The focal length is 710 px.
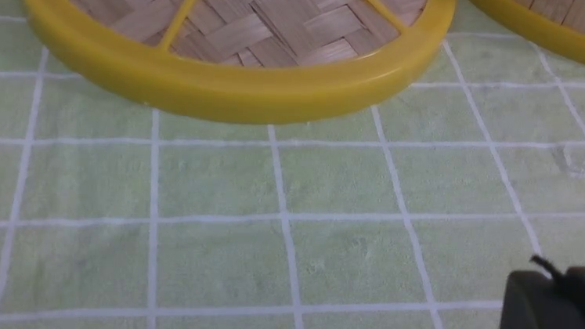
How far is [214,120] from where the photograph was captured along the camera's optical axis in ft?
0.970

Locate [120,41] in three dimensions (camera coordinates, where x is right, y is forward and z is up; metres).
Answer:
(-0.072, 0.294, 0.052)

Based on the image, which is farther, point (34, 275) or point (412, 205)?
point (412, 205)

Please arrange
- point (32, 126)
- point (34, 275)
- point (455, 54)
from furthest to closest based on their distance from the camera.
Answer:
point (455, 54) → point (32, 126) → point (34, 275)

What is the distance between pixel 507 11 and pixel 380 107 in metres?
0.108

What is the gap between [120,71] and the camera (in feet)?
0.950

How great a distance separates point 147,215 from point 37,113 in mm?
69

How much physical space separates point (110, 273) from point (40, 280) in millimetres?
22

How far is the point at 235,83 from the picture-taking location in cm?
28.9

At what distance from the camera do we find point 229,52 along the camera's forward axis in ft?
0.975

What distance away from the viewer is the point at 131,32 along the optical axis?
29.7cm

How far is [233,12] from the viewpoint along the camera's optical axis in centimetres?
30.7

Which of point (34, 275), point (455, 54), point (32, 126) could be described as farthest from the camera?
point (455, 54)

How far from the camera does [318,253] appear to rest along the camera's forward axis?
0.259 m

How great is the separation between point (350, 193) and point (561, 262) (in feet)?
0.277

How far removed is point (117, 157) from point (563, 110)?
0.683 feet

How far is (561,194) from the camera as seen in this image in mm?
300

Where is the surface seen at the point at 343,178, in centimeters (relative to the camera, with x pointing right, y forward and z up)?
(2.1, 28.6, -0.6)

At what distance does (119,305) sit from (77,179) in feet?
0.187

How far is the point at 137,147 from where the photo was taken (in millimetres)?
280

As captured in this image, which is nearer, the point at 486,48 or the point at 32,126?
the point at 32,126

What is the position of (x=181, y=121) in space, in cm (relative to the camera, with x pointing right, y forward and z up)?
(-4.6, 29.4, 1.8)
